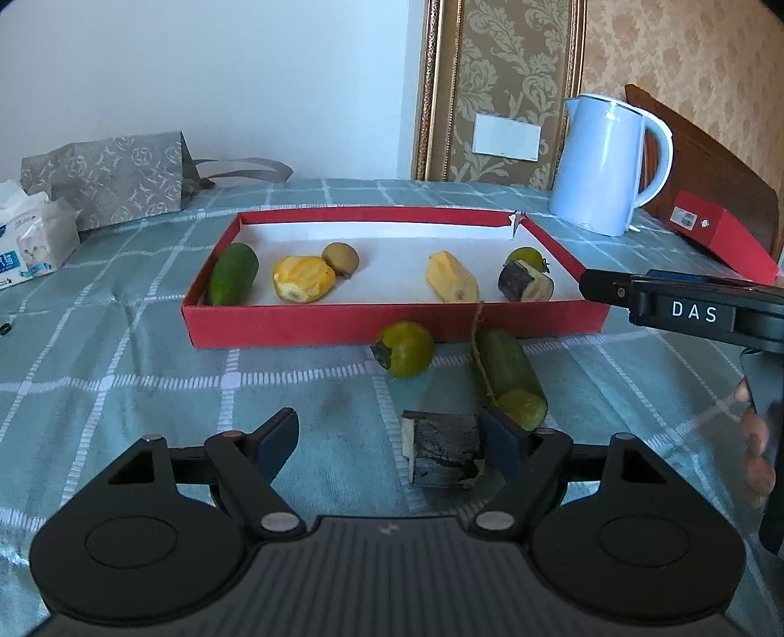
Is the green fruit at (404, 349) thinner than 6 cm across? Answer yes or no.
yes
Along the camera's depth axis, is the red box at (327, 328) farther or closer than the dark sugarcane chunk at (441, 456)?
farther
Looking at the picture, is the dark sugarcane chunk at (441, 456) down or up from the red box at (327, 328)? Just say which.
down
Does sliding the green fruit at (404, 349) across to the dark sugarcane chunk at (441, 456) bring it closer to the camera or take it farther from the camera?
closer
